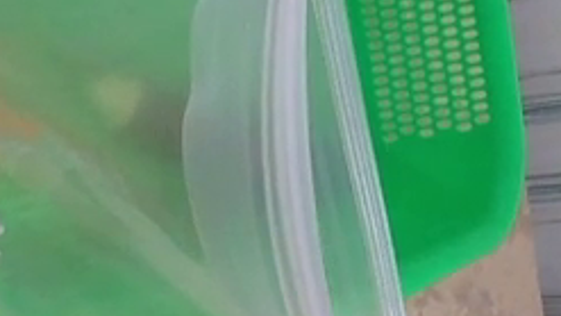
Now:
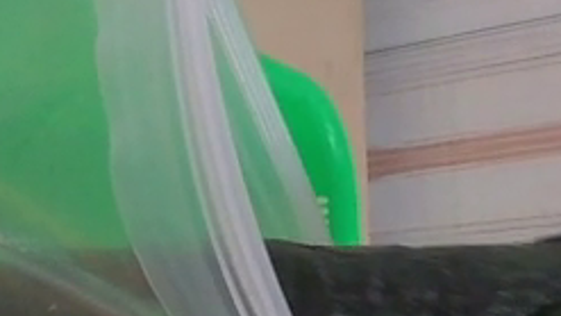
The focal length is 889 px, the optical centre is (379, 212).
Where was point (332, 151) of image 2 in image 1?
out of view
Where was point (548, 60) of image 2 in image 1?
out of view
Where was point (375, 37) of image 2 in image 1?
out of view
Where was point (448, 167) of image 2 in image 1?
out of view
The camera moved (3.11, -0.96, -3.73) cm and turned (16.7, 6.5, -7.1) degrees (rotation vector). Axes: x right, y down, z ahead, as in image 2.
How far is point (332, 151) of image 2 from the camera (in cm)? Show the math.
Match in image 1: out of view, so can't triangulate
Depth by eye ≈ 57.8 cm
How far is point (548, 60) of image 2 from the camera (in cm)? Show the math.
Match in image 1: out of view, so can't triangulate
Depth by eye ≈ 84.3 cm
